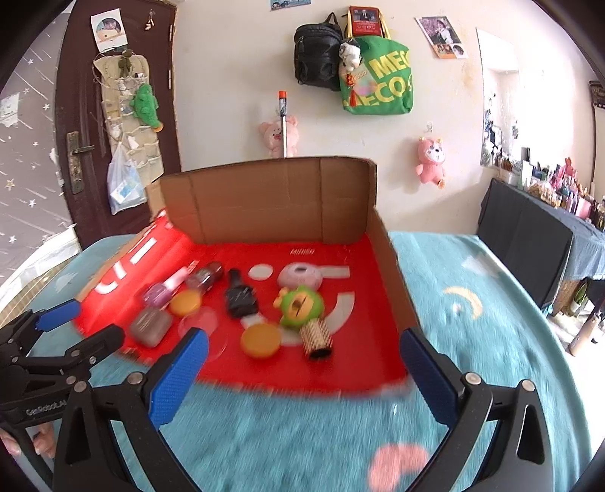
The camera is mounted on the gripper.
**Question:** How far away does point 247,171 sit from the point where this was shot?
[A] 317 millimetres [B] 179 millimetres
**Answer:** [A] 317 millimetres

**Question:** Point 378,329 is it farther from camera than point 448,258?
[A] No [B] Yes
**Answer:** [A] No

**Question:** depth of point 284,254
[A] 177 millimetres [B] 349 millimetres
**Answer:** [B] 349 millimetres

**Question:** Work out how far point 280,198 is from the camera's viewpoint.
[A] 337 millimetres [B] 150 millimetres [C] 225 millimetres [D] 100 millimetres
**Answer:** [A] 337 millimetres

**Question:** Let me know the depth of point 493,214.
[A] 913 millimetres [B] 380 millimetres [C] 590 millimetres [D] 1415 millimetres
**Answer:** [A] 913 millimetres

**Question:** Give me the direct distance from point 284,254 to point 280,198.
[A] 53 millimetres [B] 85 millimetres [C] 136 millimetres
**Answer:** [B] 85 millimetres

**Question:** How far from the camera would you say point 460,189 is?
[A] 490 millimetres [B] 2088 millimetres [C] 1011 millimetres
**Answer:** [C] 1011 millimetres

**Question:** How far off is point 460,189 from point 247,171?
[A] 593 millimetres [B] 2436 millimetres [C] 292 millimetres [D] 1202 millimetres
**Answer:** [D] 1202 millimetres

